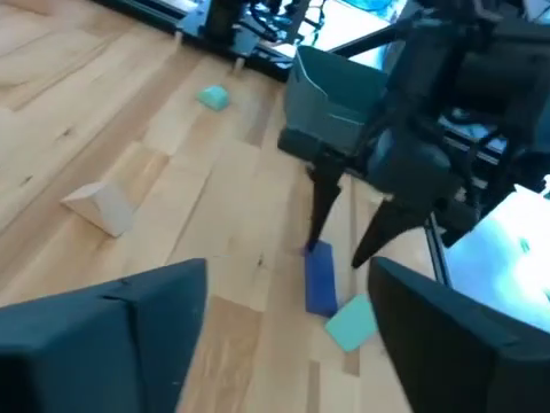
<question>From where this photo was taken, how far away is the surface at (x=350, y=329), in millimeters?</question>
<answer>314</answer>
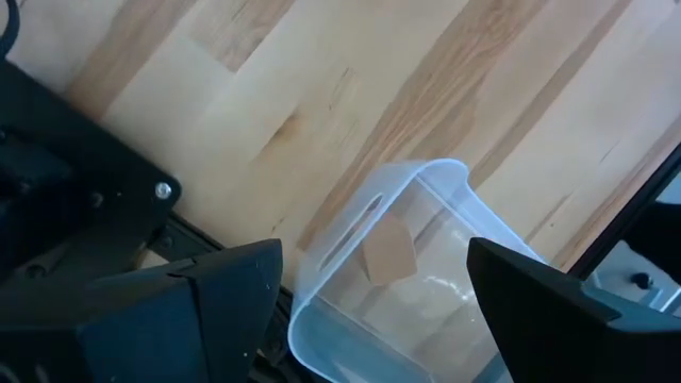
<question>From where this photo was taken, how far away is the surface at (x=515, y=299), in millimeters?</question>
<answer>81</answer>
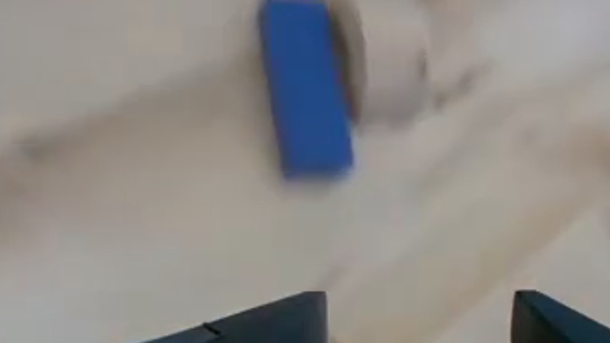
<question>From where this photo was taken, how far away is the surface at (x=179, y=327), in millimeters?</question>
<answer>195</answer>
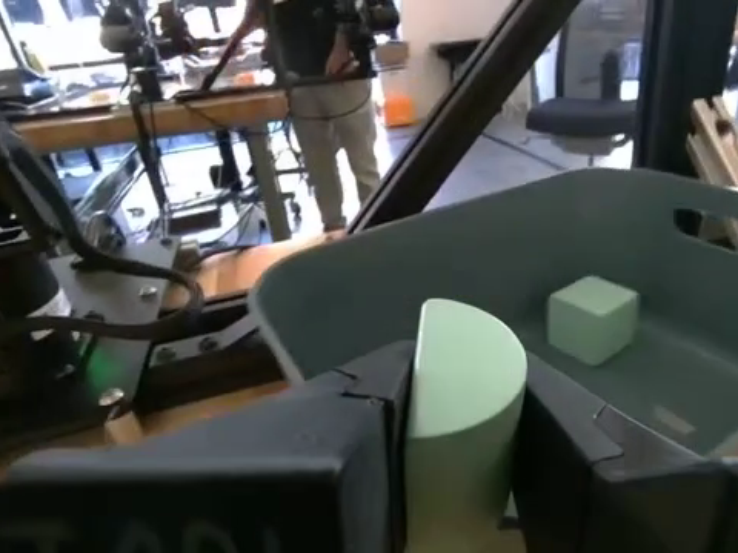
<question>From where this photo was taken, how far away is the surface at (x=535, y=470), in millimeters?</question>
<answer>79</answer>
